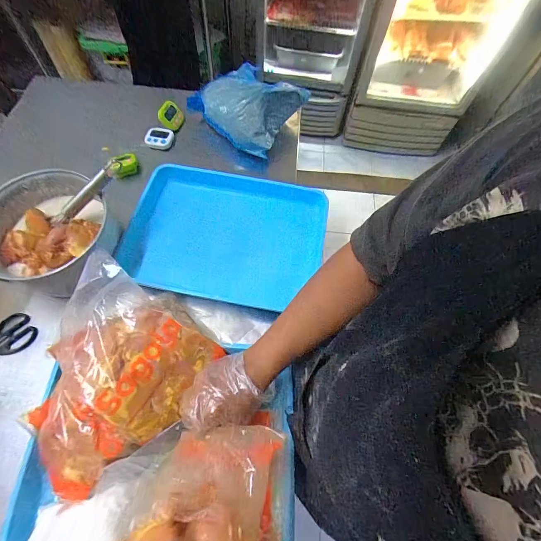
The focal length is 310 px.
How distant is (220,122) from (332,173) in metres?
1.172

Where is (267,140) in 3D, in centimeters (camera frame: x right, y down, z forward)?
(-0.8, -33.1, 77.6)

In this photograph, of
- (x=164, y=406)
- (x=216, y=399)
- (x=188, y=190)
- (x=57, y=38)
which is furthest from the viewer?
(x=57, y=38)

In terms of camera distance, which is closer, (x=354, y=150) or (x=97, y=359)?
(x=97, y=359)

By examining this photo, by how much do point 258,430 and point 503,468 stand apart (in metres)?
0.299

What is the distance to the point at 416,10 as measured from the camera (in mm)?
1265

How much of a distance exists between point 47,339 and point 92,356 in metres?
0.191

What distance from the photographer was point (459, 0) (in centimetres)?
127.1

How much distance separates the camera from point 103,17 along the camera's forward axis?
1.387 meters

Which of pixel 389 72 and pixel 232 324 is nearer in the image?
pixel 232 324

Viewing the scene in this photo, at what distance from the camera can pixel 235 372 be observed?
42.6cm

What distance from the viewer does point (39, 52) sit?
5.216 ft

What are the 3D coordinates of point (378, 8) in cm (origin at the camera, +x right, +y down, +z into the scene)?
(50.1, -121.2, 141.1)

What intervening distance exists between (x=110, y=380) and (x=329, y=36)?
6.410 ft

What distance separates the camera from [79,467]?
1.461ft

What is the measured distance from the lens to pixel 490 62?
1.475 metres

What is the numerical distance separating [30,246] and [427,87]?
1.867 meters

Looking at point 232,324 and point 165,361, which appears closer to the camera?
point 165,361

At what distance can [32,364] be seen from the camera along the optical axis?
0.552 metres

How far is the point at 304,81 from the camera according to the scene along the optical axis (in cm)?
177.8

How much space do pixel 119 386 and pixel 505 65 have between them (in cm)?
205.3

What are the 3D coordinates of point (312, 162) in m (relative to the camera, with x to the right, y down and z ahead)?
(0.259, -0.658, 1.862)

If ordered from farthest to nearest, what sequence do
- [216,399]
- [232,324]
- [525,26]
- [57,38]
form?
1. [57,38]
2. [525,26]
3. [232,324]
4. [216,399]
